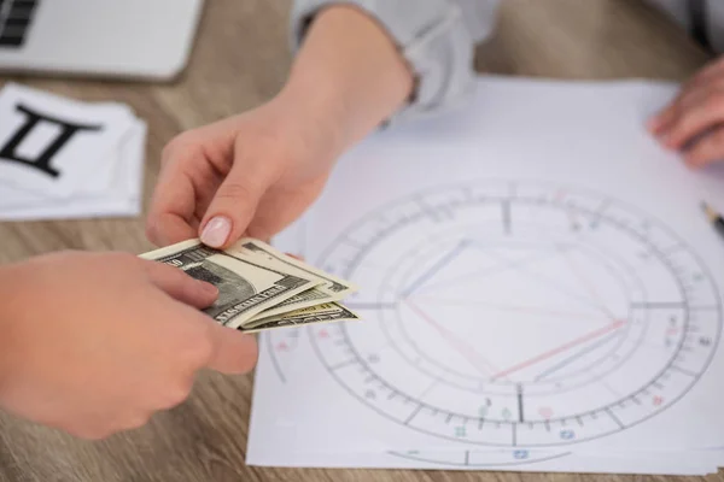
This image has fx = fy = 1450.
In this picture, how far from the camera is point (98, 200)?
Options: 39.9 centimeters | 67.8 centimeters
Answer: 67.8 centimeters
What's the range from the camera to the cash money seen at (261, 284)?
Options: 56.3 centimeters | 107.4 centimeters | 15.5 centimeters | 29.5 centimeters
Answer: 56.3 centimeters
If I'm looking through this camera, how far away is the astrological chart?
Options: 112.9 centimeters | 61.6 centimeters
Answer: 61.6 centimeters
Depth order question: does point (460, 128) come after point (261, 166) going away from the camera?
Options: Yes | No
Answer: Yes
